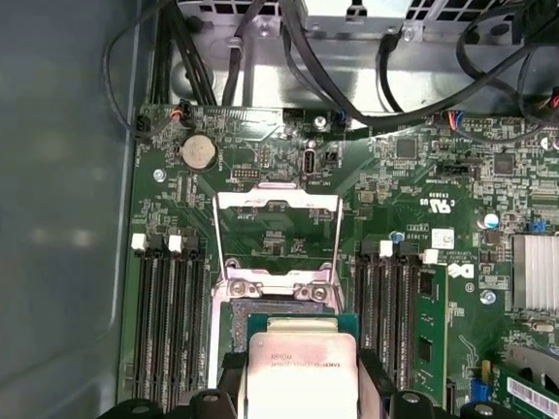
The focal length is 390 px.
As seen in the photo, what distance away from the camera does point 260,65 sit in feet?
0.82

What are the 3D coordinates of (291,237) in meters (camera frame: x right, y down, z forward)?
(0.007, 0.016, 0.225)

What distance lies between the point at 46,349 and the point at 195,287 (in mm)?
81

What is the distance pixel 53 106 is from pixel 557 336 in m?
0.28

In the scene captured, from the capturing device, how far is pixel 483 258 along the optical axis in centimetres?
22.1

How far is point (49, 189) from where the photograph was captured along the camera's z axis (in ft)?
0.50

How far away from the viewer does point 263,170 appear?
230 millimetres

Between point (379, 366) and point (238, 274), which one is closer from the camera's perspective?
point (379, 366)

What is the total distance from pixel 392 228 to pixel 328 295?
54mm

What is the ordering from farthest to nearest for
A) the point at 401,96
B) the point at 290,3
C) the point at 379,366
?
the point at 401,96 → the point at 290,3 → the point at 379,366

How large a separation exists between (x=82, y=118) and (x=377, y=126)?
152mm

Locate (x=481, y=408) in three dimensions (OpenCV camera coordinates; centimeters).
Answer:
(5.5, 5.4, 10.3)

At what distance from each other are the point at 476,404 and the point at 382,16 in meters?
0.14

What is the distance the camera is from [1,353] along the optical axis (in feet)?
0.43

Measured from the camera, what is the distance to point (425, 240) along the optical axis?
0.22 meters

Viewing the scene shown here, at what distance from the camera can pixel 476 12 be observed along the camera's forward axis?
23.0 centimetres

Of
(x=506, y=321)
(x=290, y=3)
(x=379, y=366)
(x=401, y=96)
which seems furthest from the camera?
(x=401, y=96)

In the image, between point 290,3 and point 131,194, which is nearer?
point 290,3

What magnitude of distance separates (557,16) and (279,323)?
6.89 inches

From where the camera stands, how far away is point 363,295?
8.57 inches

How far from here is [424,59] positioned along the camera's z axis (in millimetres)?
248

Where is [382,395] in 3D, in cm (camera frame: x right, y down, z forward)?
(3.1, 5.6, 11.5)

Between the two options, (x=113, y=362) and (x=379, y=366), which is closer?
(x=379, y=366)
